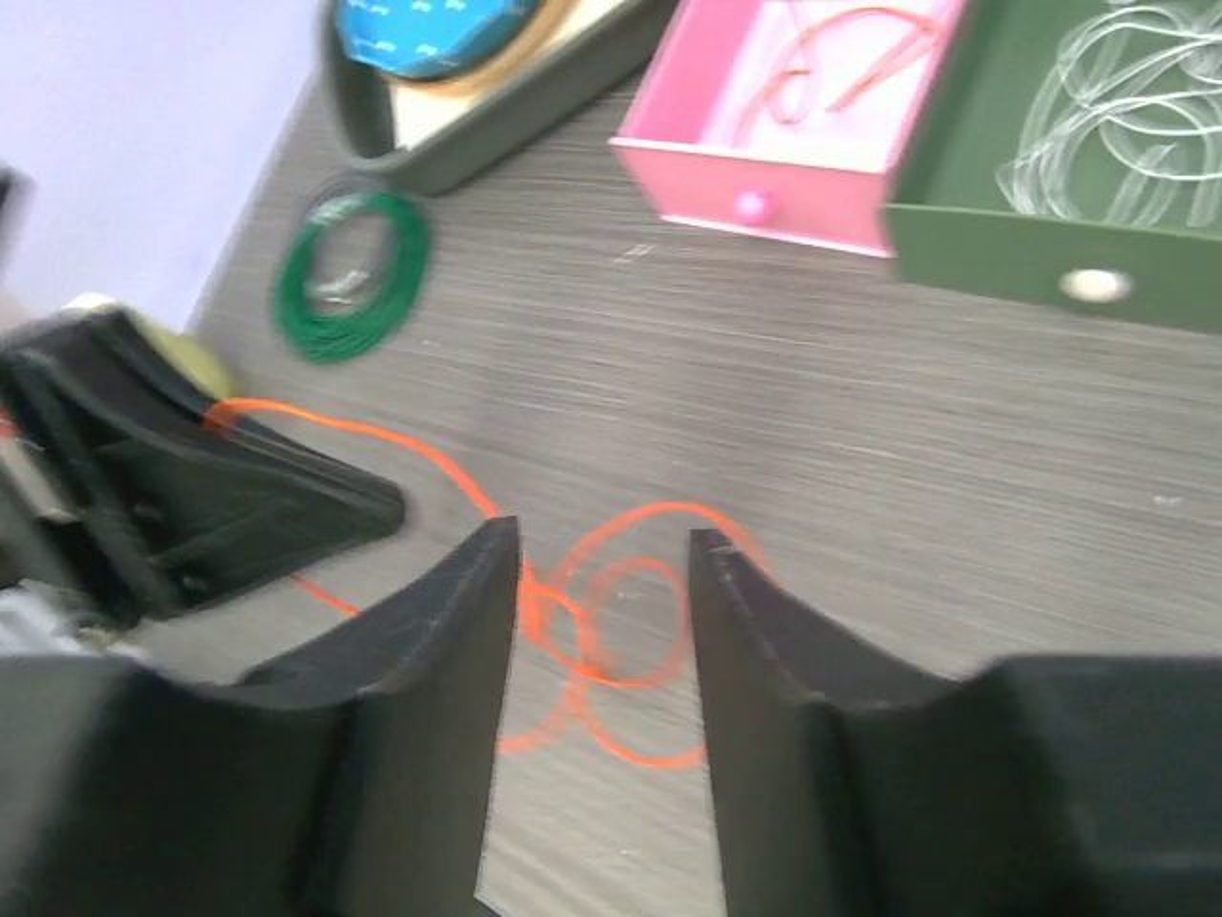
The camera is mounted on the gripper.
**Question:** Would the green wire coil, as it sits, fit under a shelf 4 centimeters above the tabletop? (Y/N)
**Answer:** Y

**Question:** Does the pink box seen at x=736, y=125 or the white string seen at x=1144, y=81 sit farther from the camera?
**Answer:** the pink box

